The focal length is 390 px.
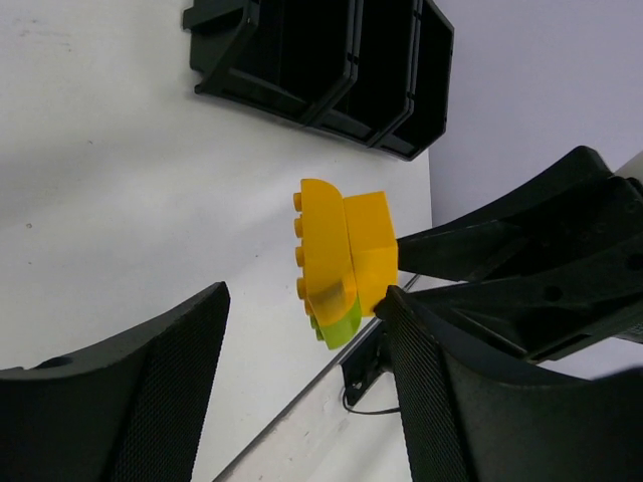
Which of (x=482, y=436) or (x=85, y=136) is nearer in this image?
(x=482, y=436)

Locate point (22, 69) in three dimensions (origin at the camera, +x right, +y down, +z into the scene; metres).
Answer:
(-0.168, -0.098, 0.220)

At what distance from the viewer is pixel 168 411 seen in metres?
0.094

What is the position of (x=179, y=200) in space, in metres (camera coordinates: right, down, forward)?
(-0.111, -0.034, 0.309)

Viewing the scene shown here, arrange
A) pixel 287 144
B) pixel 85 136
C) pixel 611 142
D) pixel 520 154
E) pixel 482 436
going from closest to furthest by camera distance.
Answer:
1. pixel 482 436
2. pixel 85 136
3. pixel 287 144
4. pixel 611 142
5. pixel 520 154

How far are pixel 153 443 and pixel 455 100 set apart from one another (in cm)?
70.2

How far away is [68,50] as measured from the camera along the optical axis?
237 millimetres

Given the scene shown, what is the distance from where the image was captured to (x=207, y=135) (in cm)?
32.4

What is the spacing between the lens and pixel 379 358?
59.3 cm

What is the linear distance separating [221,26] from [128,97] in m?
0.082

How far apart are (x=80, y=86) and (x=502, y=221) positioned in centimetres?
26.3

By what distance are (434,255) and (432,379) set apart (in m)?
0.142

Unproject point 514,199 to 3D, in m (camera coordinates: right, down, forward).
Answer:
(0.100, -0.023, 0.200)

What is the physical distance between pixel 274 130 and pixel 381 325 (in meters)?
0.341

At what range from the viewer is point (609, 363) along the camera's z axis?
0.711 meters

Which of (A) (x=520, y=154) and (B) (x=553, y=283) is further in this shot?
(A) (x=520, y=154)

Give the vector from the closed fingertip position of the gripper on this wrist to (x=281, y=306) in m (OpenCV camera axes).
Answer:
(-0.035, 0.050, 0.275)

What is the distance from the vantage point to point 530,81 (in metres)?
0.592

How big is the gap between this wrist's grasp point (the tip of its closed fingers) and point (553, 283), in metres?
0.109

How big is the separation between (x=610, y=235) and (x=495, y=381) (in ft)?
0.518

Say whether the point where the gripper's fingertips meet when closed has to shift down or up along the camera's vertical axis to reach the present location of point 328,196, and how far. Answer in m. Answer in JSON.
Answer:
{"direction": "up", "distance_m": 0.038}

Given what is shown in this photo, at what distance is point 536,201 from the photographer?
0.193 meters

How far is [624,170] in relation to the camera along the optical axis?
0.597ft

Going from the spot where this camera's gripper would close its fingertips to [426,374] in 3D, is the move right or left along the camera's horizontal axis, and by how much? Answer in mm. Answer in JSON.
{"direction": "right", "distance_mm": 30}

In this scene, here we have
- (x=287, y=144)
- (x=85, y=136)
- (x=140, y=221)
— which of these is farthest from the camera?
(x=287, y=144)

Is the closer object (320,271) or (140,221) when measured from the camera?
(320,271)

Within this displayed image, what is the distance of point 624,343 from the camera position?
685 mm
